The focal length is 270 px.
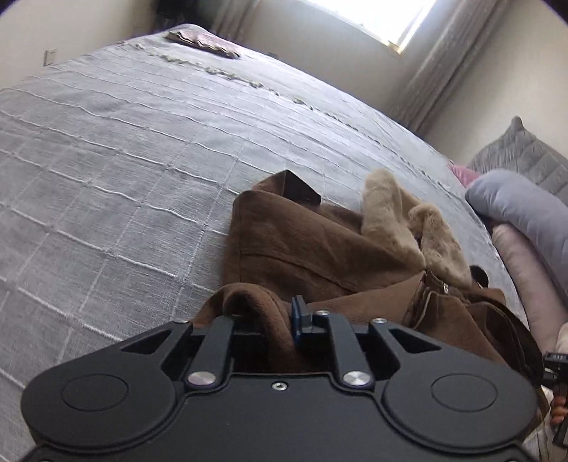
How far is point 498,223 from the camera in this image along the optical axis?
2.603 ft

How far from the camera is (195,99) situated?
0.457 metres

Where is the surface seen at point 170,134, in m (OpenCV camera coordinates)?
(-0.159, -0.155, 0.342)

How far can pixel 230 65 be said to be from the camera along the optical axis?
74.5 centimetres

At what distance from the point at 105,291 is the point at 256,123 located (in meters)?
0.420

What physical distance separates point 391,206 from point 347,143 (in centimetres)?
32.7

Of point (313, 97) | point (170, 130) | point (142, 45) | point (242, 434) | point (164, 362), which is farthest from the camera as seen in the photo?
point (313, 97)

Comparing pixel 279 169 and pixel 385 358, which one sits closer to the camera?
pixel 385 358

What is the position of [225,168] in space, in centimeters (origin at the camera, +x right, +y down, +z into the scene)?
(-7.1, -9.7, 34.3)

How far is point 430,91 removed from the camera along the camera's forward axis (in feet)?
6.024

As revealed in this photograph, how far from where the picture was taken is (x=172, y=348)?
0.239ft

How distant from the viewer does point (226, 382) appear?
0.060m

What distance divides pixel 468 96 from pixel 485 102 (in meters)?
0.258

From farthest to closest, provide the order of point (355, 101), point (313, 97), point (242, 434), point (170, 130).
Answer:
1. point (355, 101)
2. point (313, 97)
3. point (170, 130)
4. point (242, 434)

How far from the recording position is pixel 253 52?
108.6 centimetres

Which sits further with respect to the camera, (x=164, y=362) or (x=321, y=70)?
(x=321, y=70)

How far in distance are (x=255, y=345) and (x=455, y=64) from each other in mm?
2744

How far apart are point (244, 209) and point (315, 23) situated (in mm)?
2331

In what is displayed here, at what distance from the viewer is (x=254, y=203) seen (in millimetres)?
247

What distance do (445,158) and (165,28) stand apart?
2.298 meters

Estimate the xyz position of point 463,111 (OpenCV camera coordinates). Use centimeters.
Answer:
(167.6, -117.1, 174.0)

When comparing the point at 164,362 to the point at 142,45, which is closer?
the point at 164,362

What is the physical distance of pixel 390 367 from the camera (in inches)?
2.74
